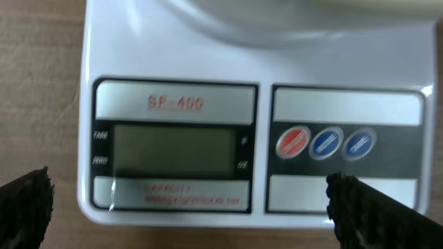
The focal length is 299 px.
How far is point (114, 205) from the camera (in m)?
0.123
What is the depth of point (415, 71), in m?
0.128
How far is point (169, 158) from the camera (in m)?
0.123
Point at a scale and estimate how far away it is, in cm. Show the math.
Pixel: (177, 39)
Endpoints: (81, 70), (435, 93)
Apparent size = sqrt((435 - 81)^2 + (93 - 70)^2) = 355 px
Real size ≈ 15.2 cm
Depth = focal length * real size / apparent size = 299 * 15.2 / 355 = 12.8 cm
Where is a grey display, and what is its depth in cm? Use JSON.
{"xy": [173, 151], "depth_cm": 12.3}
